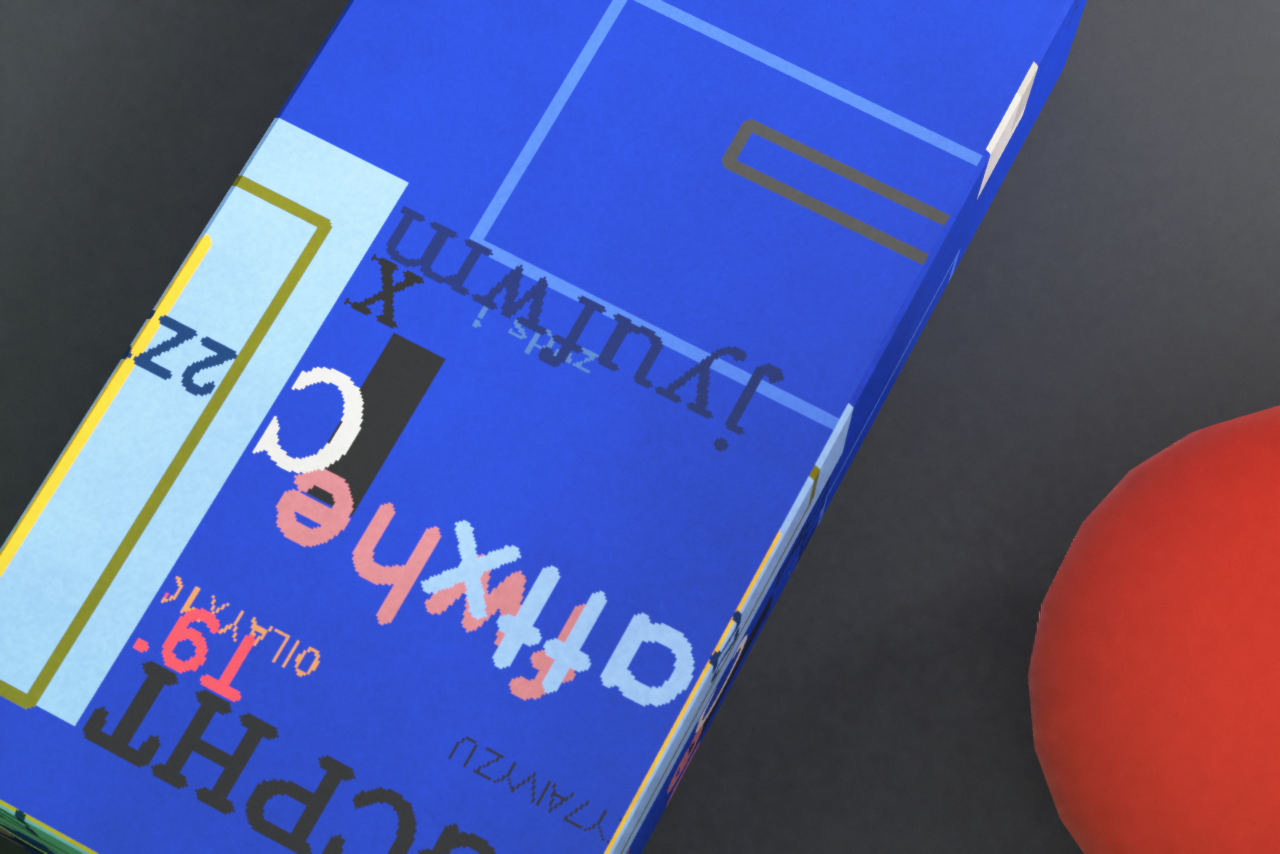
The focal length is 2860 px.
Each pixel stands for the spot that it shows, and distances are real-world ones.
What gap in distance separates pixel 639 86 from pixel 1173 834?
122 millimetres

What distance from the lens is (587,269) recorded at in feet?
1.233

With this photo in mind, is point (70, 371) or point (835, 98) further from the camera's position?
point (70, 371)

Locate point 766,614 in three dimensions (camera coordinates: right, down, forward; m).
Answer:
(0.018, 0.026, 0.397)

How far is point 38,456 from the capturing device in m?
0.410

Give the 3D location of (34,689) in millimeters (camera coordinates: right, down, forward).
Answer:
(-75, 33, 356)

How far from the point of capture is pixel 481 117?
383mm

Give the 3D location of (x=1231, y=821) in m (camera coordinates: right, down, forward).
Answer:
(0.070, 0.046, 0.336)

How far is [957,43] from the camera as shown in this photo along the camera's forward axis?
0.387 meters

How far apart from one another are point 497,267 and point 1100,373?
0.314 feet

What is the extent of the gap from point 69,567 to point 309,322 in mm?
44

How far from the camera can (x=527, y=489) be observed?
36.6cm

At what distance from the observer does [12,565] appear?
36.1cm

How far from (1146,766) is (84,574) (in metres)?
0.134

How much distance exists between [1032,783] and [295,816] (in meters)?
0.107

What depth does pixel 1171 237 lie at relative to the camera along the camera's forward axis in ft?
1.389

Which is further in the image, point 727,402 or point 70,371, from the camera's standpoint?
point 70,371

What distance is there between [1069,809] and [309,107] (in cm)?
13.6

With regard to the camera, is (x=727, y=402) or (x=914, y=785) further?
(x=914, y=785)

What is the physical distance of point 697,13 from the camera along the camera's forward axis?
0.388 m

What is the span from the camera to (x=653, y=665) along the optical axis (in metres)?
0.358
